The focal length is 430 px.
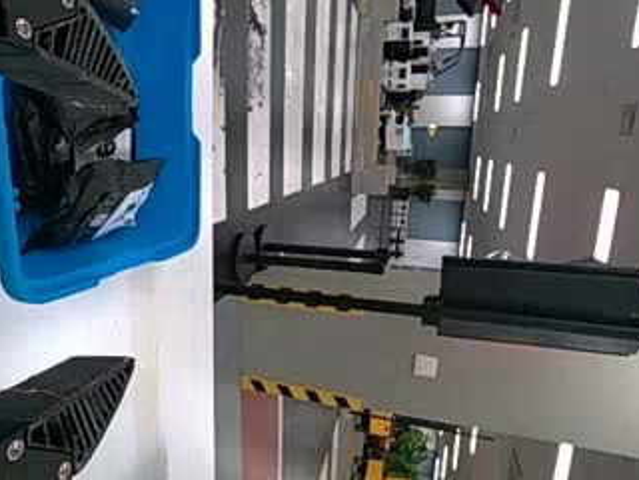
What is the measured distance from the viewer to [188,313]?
60.9 cm

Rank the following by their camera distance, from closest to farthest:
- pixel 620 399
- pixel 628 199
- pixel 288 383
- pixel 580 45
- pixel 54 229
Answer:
1. pixel 54 229
2. pixel 620 399
3. pixel 288 383
4. pixel 628 199
5. pixel 580 45

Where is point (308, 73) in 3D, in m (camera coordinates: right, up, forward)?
(-0.105, 1.495, 3.857)

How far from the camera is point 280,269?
3016 mm

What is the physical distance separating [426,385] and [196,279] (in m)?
2.24

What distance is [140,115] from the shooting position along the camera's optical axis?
0.44m

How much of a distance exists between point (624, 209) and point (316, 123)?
276.6 centimetres

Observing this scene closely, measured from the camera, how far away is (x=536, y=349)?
2.37m

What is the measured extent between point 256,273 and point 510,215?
5803 millimetres

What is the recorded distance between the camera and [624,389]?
2.30m

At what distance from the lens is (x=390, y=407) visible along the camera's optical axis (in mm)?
2638

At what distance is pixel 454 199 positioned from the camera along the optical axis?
10.29 m

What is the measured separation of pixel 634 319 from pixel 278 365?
73.94 inches

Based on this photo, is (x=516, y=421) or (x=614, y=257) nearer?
(x=516, y=421)

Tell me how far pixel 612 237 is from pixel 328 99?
9.703 feet

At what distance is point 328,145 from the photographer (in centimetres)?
487.8

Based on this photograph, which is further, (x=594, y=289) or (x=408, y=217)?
(x=408, y=217)

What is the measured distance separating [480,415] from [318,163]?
9.374 ft

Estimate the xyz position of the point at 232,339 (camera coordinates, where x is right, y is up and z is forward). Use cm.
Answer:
(-54.7, -61.9, 267.5)

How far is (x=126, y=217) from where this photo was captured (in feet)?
1.29

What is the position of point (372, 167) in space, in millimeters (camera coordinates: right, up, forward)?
(883, 1242, 7424)

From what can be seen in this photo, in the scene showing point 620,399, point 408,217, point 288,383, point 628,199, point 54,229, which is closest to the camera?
point 54,229

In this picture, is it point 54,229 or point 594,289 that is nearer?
point 54,229
